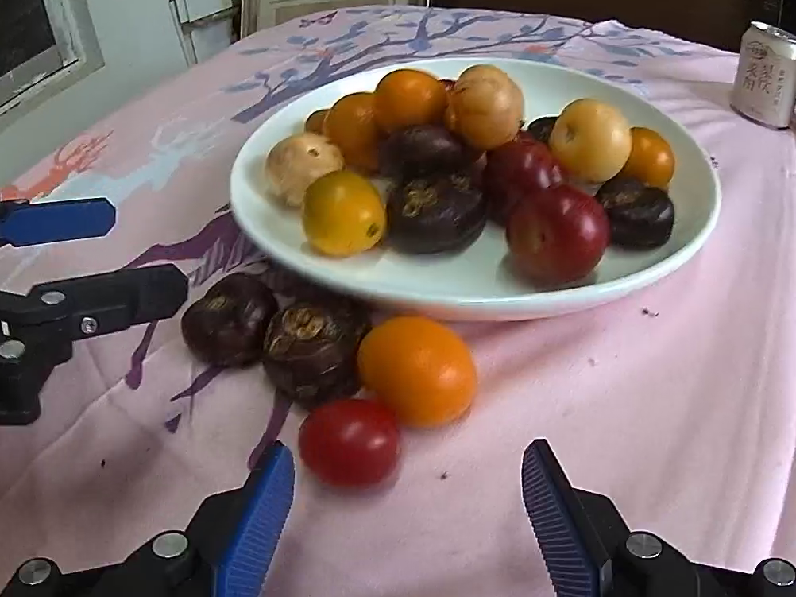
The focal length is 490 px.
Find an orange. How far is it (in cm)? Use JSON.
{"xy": [413, 360], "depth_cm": 15.2}
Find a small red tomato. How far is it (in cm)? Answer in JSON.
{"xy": [351, 439], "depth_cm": 13.9}
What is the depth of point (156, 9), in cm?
108.4
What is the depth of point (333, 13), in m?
0.632
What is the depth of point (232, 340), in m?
0.180
